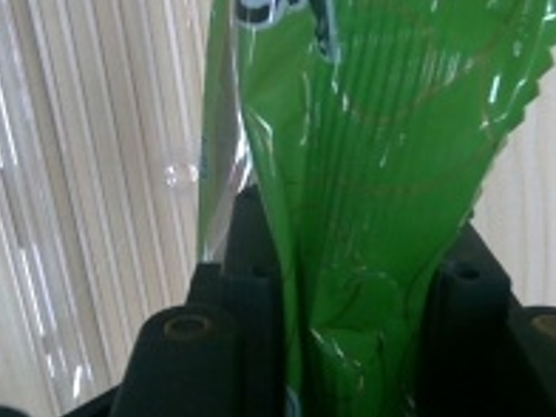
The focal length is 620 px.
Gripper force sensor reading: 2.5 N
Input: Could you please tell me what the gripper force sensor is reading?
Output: The gripper force sensor is reading 2.5 N.
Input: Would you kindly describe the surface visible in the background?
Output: The background is a pale, light wood-like surface.
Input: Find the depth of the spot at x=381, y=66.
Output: Roughly 6.6 cm.
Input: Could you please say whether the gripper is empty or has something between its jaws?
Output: The gripper has a shiny plastic wrapper between its jaws.
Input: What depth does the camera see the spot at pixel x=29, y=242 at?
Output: Roughly 26.7 cm.
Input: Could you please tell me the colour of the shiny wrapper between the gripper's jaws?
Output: Bright green
